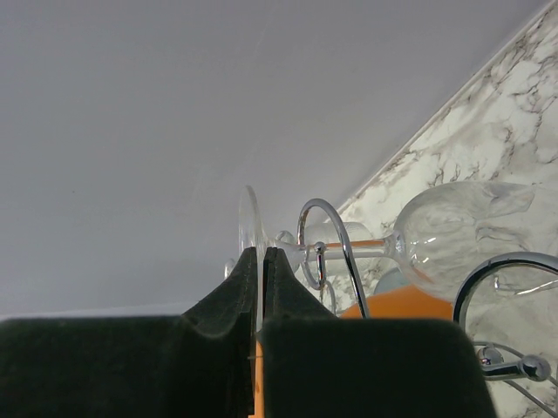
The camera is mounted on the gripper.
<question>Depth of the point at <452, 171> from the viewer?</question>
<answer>About 48.4 centimeters</answer>
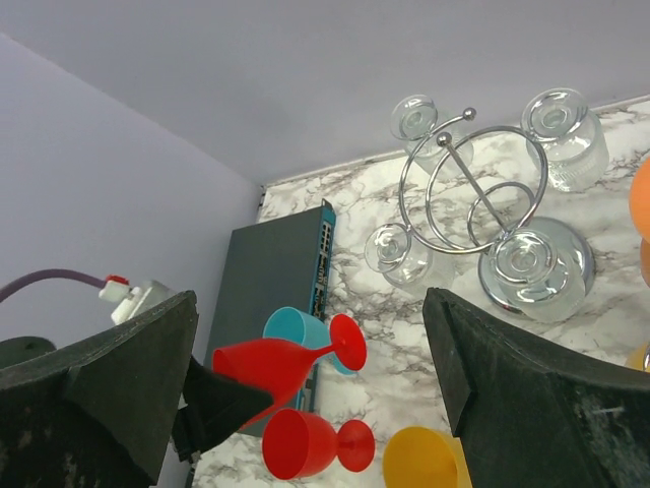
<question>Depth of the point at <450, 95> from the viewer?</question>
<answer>About 63.8 centimeters</answer>
